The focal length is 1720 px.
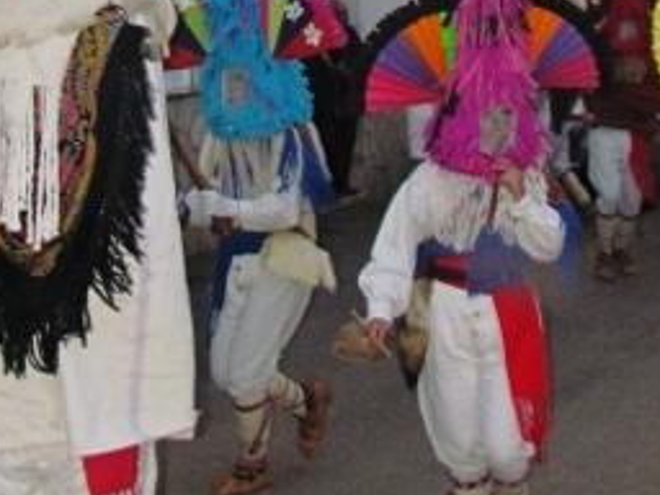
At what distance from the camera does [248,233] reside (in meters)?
6.51

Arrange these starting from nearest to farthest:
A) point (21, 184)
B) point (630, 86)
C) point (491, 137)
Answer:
point (21, 184) < point (491, 137) < point (630, 86)

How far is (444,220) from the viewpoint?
5.43m

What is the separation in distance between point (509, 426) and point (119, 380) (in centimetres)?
175

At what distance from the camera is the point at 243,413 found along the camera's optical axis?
6611 millimetres

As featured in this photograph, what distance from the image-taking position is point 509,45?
5361 mm

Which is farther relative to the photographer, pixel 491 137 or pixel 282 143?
pixel 282 143

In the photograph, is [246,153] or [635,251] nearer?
[246,153]

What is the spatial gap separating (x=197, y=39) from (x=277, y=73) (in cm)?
35

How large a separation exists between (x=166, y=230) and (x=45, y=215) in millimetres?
275

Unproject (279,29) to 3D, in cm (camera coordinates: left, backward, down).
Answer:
(19, -660, -84)

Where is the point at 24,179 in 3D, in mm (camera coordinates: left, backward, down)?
(692, -3958, -156)

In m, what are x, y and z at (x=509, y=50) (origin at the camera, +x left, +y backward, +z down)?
(-0.56, -5.35, -0.62)

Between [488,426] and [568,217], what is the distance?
31.4 inches

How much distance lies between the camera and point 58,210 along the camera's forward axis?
3981mm

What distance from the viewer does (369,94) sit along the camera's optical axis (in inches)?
223

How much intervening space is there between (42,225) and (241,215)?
2.45 meters

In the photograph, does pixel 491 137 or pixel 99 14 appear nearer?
pixel 99 14

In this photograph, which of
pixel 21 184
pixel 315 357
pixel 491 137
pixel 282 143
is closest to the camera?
pixel 21 184

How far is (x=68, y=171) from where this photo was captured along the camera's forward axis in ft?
13.1

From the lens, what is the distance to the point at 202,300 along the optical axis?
11077mm

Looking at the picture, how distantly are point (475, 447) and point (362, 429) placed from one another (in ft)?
7.57

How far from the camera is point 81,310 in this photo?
13.0ft
